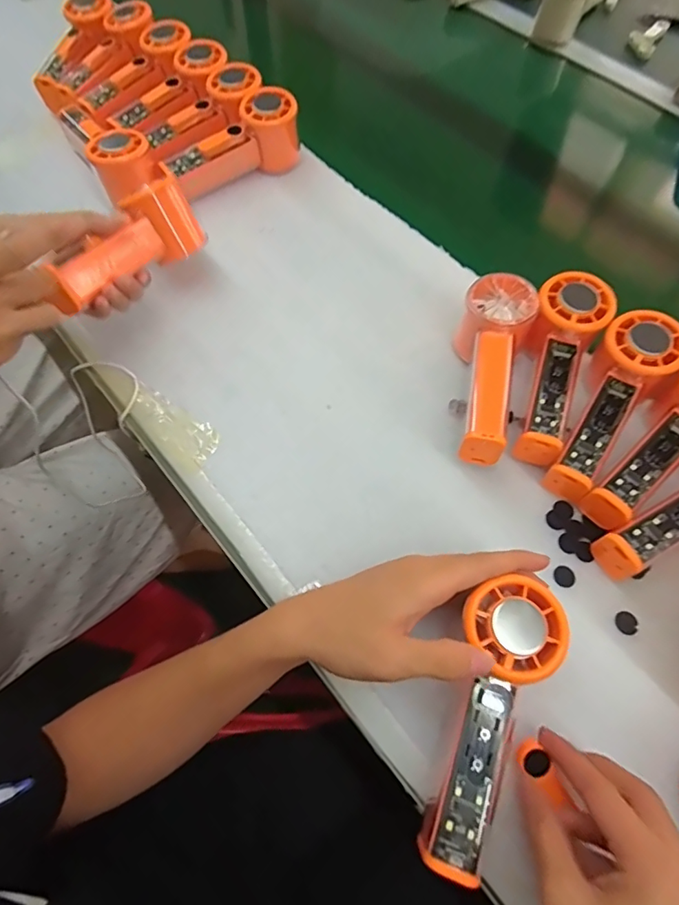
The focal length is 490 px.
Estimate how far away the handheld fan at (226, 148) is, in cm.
50.0
